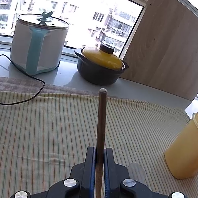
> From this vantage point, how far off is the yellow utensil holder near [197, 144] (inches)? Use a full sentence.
The yellow utensil holder near [197, 144] appears at a camera distance of 10.8 in.
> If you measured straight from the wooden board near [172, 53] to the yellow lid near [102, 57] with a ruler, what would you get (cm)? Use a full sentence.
distance from the wooden board near [172, 53] to the yellow lid near [102, 57] is roughly 35.3 cm
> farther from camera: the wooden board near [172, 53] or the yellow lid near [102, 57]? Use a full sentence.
Of the wooden board near [172, 53] and the yellow lid near [102, 57], the more distant from the viewpoint is the wooden board.
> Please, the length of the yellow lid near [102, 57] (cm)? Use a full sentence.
The true length of the yellow lid near [102, 57], not its pixel size, is 13.1 cm.
